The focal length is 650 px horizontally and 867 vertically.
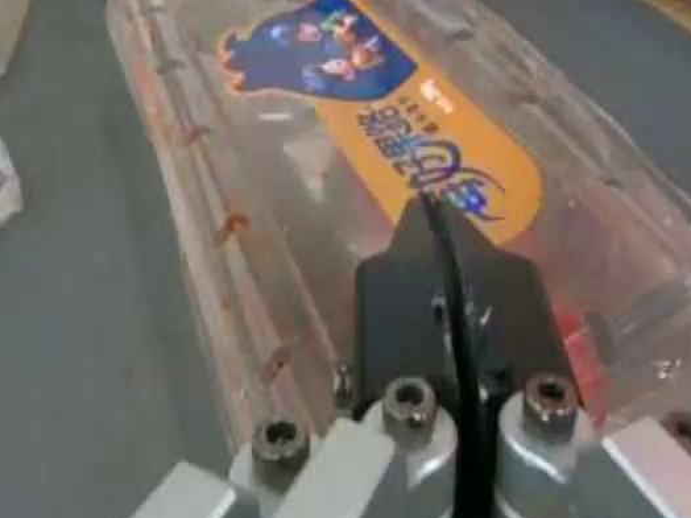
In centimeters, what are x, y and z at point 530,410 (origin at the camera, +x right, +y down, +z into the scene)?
(2.8, 1.7, 9.5)

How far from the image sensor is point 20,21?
0.864ft

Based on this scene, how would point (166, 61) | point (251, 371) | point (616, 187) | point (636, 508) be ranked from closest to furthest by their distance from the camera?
point (636, 508), point (251, 371), point (616, 187), point (166, 61)

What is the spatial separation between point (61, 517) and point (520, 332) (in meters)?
0.104

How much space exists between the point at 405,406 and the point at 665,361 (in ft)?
0.370

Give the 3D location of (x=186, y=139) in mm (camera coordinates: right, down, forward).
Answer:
(-55, -31, 227)

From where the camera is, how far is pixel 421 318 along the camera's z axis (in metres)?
0.113

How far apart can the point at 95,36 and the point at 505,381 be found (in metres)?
0.240

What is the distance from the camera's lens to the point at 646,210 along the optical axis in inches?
8.33

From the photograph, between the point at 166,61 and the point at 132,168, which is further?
the point at 166,61

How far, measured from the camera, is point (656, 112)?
239 mm

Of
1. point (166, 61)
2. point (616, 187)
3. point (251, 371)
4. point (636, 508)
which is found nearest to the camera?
point (636, 508)

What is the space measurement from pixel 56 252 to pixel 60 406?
4.8 cm

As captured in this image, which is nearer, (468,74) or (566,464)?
(566,464)

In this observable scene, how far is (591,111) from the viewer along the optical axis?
9.54 inches

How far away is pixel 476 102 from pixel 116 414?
0.157m

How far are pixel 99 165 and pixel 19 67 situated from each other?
0.072 metres

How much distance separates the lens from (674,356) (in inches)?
6.91

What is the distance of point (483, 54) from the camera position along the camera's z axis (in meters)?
0.274

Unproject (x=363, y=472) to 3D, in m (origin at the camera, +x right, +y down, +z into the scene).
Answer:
(0.002, 0.021, 0.084)

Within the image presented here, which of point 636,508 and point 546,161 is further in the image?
point 546,161

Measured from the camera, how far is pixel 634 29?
10.99 inches

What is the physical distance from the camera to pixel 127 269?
19.3 centimetres
